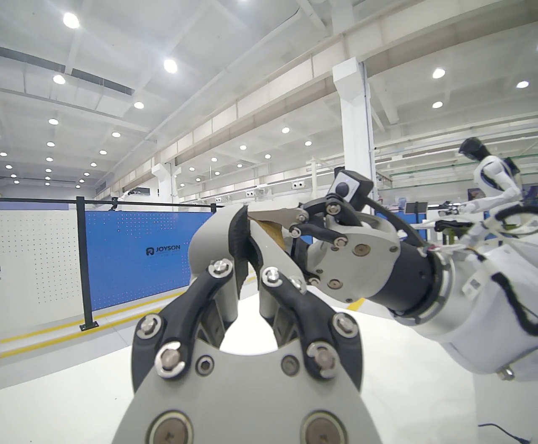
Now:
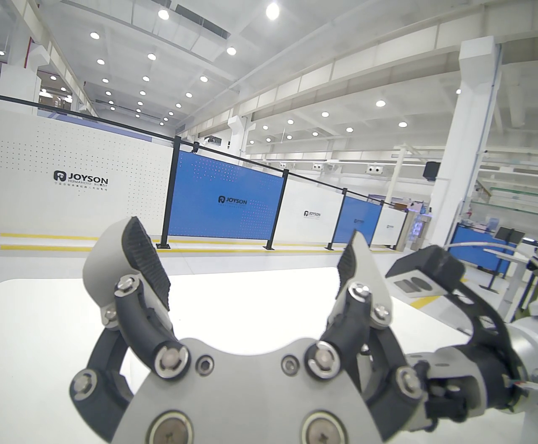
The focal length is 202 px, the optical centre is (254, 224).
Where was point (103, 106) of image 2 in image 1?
[5, 182]
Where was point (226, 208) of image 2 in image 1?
[158, 259]
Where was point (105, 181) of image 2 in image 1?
[1, 268]
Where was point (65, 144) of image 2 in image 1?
out of view
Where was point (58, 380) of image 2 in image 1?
out of view
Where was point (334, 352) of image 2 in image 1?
on the gripper
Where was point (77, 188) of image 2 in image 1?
out of view
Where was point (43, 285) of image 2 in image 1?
out of view
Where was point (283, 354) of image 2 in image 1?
on the gripper
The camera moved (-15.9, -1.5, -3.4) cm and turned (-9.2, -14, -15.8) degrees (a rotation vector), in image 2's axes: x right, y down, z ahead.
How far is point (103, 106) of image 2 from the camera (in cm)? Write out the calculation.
Same point in image 1: (5, 182)
Lens distortion: too large to triangulate
Depth ≈ 744.3 cm
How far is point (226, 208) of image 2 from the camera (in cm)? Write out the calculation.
Same point in image 1: (158, 259)
Lens distortion: small
Without the rotation = (158, 259) rotated by (9.2, 14, 15.8) degrees = (212, 206)
Shift in x = 212 − 226 = -14 px
Pixels from centre = 212 − 254 = -42 px
Depth = (focal length × move right − pixels from centre × move ahead) / shift = (202 × (-15.9) − (-42) × (-3.4)) / (-14) = (-3211.8 − 142.8) / (-14) = -3354.6 / (-14) = 239.6 cm
